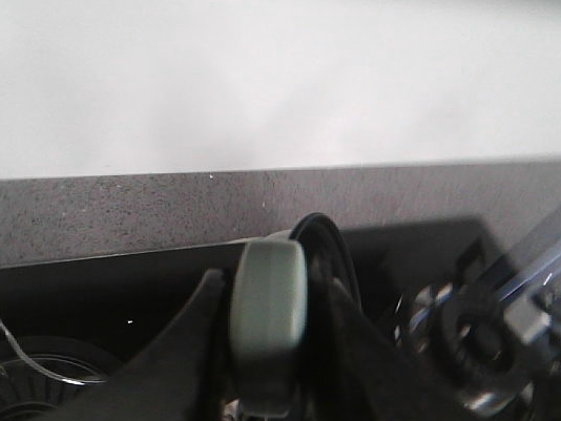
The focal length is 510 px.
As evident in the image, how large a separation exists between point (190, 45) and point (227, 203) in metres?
0.195

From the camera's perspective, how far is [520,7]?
556 mm

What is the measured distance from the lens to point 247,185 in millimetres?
609

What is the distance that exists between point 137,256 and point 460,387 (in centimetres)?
33.5

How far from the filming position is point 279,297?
0.104m

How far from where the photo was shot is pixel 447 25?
538 mm

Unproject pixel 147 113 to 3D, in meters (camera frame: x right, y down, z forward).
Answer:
(-0.127, -0.092, 0.488)

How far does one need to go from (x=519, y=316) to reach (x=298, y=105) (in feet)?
1.023

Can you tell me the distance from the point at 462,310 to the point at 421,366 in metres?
0.079

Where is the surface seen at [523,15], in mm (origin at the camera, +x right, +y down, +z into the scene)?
(269, -216, 569)

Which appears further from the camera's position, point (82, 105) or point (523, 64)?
point (523, 64)

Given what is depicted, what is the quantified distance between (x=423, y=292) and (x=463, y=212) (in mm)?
193

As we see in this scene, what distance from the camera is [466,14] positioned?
0.535m

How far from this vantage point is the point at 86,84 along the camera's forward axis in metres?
0.436

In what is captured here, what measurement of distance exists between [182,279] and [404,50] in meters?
0.331

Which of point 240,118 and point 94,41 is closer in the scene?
point 94,41

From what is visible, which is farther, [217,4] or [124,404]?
[217,4]

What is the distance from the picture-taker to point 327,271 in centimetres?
23.5

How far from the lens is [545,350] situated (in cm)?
34.9

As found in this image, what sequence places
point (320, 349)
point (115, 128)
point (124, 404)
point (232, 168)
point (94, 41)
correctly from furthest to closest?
point (232, 168) → point (115, 128) → point (94, 41) → point (320, 349) → point (124, 404)

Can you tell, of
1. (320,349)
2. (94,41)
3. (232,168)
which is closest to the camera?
(320,349)

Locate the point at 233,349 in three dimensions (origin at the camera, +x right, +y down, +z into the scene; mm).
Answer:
(-9, 27, 100)

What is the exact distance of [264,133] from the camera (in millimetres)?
577
